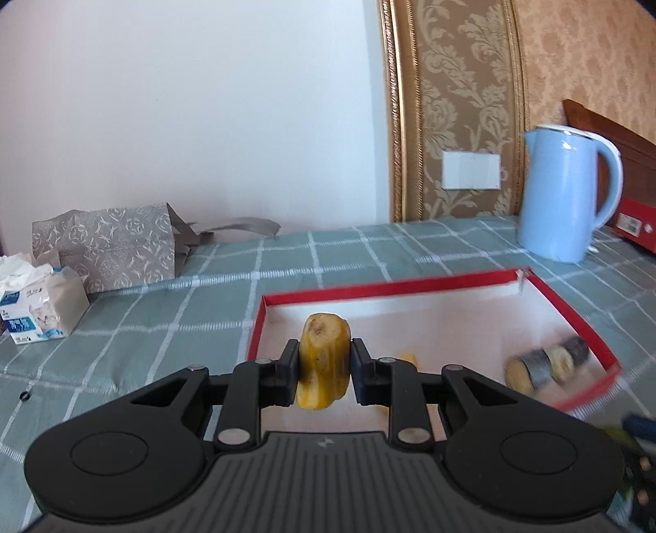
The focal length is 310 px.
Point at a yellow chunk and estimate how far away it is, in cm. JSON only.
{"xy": [324, 348], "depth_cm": 12.6}
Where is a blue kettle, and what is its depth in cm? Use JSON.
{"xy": [559, 219], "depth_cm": 40.1}
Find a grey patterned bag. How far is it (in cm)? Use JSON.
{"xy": [124, 247], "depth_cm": 40.1}
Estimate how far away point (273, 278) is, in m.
0.422
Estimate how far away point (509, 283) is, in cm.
32.6
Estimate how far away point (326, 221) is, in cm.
75.1
